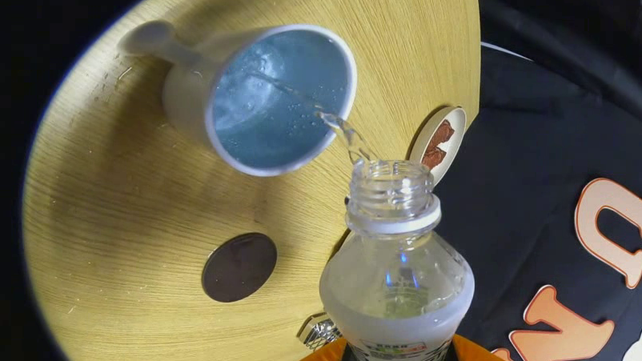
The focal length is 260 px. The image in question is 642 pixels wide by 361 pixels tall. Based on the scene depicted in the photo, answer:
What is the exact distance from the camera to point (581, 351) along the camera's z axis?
24.5 cm

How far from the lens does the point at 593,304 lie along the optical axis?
0.29m

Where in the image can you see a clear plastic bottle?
(395, 273)

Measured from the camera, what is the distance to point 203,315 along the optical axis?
10.66 inches

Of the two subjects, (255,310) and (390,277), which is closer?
(390,277)

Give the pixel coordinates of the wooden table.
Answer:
(123, 248)

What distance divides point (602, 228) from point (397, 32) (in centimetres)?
71.8

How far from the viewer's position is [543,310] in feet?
1.21

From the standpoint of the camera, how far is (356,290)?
0.266 ft

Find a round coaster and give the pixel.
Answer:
[438, 144]

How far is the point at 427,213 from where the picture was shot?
75mm

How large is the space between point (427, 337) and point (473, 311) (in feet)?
1.88

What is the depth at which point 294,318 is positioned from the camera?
0.45 m

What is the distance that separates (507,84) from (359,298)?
989mm

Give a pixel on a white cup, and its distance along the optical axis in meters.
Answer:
[268,101], 0.182 meters

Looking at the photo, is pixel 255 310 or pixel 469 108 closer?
pixel 255 310

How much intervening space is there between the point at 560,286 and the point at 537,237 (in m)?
0.16

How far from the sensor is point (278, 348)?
0.46 meters

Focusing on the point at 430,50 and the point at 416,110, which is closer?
the point at 430,50

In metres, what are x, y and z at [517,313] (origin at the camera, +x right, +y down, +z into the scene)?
(0.437, 0.345, 0.400)

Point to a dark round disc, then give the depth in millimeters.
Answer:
[238, 266], 284 millimeters

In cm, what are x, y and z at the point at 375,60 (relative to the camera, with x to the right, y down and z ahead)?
(4.6, -15.2, 25.5)
